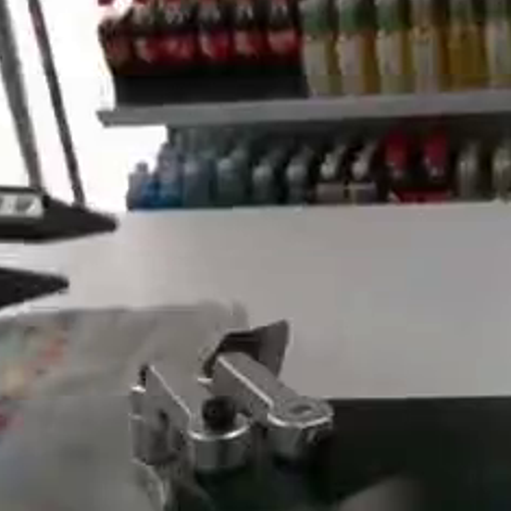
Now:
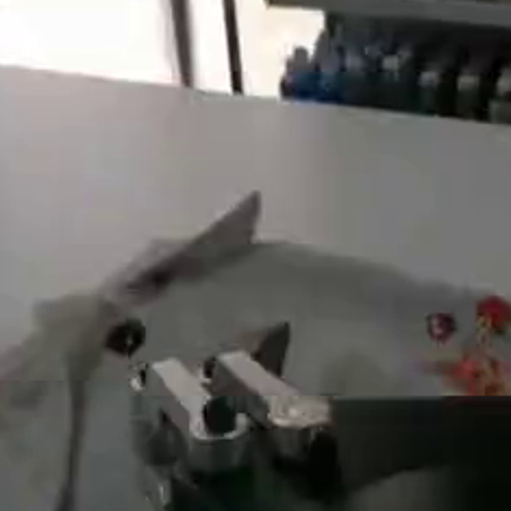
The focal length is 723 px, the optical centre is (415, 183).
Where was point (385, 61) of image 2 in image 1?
[219, 164]
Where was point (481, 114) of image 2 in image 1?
[310, 198]
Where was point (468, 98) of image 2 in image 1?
[298, 186]
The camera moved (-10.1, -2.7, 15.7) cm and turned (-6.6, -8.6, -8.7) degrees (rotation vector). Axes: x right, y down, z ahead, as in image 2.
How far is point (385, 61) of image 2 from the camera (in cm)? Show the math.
In image 1: (219, 164)
Lens distortion: small
Without the rotation = (219, 164) rotated by (6.6, 8.6, 8.7) degrees = (341, 61)
Parallax in x = 341 − 385 = -44 px
Pixels from centre = 341 − 415 = -74 px
Depth = (focal length × move right − pixels from centre × move ahead) ÷ parallax = (723 × (-10.1) − (-74) × 15.7) ÷ (-44) = (-7302.3 − (-1161.8)) ÷ (-44) = -6140.5 ÷ (-44) = 139.6 cm
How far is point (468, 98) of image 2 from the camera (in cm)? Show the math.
In image 1: (298, 186)
Lens distortion: small
Without the rotation = (298, 186) rotated by (6.6, 8.6, 8.7) degrees = (414, 94)
Parallax in x = 414 − 468 = -54 px
Pixels from centre = 414 − 415 = -1 px
Depth = (focal length × move right − pixels from centre × move ahead) ÷ parallax = (723 × (-10.1) − (-1) × 15.7) ÷ (-54) = (-7302.3 − (-15.7)) ÷ (-54) = -7286.6 ÷ (-54) = 134.9 cm
